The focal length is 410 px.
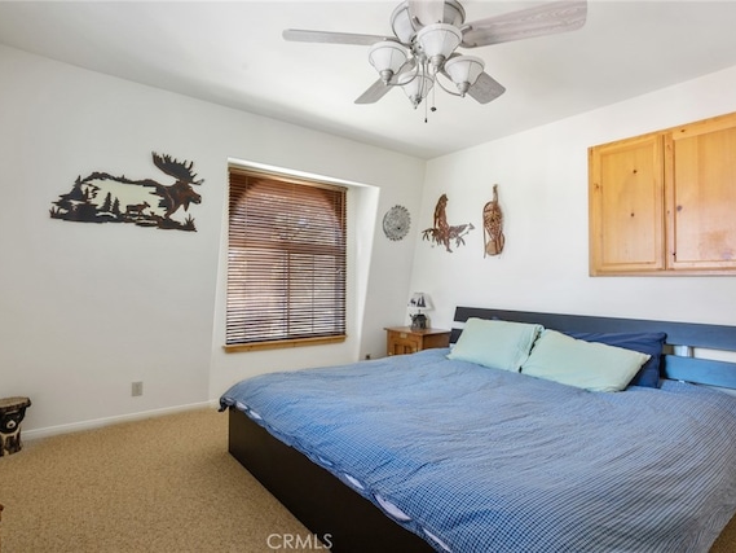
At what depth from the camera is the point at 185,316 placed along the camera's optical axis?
11.2 ft

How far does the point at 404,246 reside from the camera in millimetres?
4807

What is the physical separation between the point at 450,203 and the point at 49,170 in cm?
356

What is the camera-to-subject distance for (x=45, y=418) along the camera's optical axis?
113 inches

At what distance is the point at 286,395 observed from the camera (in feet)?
7.43

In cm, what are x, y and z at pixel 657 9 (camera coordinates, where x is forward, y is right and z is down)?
(212, 151, -139)

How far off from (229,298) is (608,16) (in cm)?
351

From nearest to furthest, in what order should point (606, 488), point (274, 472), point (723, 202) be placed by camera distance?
point (606, 488)
point (274, 472)
point (723, 202)

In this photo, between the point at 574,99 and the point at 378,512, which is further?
the point at 574,99

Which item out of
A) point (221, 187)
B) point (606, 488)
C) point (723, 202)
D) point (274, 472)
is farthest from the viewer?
point (221, 187)

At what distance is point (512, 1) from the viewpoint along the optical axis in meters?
2.03

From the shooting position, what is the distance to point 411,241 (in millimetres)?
4870

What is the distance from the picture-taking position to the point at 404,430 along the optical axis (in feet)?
5.84

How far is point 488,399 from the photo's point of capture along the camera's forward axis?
7.79ft

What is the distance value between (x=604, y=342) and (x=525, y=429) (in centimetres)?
150

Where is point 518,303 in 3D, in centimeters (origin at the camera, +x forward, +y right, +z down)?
(383, 141, 26)

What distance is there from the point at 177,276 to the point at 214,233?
1.52 ft

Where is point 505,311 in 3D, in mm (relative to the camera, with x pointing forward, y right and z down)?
(3846, 1297, 330)

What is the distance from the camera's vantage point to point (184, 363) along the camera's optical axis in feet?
11.3

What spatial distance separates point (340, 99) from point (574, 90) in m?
1.75

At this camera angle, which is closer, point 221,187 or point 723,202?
point 723,202

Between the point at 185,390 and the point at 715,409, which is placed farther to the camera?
the point at 185,390

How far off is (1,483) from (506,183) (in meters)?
4.33
